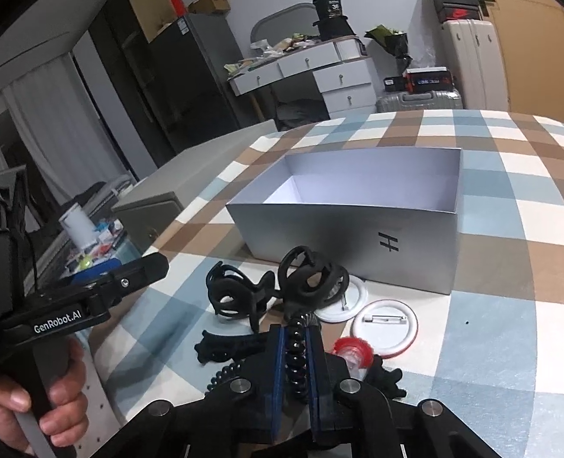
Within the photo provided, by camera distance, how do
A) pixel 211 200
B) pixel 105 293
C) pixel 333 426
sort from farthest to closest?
pixel 211 200
pixel 105 293
pixel 333 426

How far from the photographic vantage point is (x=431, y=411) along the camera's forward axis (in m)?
0.055

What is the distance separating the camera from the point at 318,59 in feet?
4.600

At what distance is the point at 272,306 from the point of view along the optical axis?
0.201 meters

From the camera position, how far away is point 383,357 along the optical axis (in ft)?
0.431

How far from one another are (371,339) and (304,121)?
1.966 metres

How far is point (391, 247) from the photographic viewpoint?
0.507 feet

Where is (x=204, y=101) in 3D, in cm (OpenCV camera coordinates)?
(-62.3, -103.5, 190.3)

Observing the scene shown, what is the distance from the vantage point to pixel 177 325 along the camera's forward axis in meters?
0.224

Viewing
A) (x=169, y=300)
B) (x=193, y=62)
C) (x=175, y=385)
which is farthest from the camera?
(x=193, y=62)

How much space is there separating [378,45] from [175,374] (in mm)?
2095

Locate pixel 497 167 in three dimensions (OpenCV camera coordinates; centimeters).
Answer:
(25.6, -8.6, 23.8)

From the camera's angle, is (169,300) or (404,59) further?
(404,59)

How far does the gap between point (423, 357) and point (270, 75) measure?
6.119 feet

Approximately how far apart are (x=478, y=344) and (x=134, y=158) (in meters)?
3.344

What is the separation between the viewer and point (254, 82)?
5.520ft

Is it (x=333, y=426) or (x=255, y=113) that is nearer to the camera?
(x=333, y=426)

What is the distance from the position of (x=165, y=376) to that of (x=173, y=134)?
8.373ft

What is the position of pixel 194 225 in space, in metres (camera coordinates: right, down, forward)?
(-0.135, -0.008, 0.398)

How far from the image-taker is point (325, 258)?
164 mm

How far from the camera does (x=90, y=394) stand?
0.174 m

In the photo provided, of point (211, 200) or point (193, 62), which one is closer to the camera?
point (211, 200)

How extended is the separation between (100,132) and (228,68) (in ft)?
6.383
